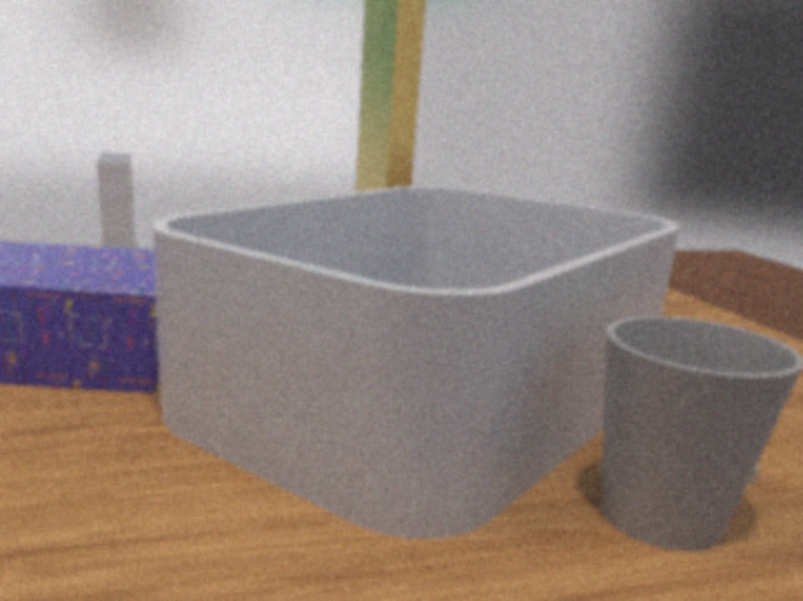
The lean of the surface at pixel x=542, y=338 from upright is 0°.
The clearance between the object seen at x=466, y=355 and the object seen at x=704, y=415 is 2.1 cm.
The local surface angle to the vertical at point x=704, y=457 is 8°.
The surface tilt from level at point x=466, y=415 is 90°.
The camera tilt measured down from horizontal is 16°.
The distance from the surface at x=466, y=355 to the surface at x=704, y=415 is 10.3 cm.
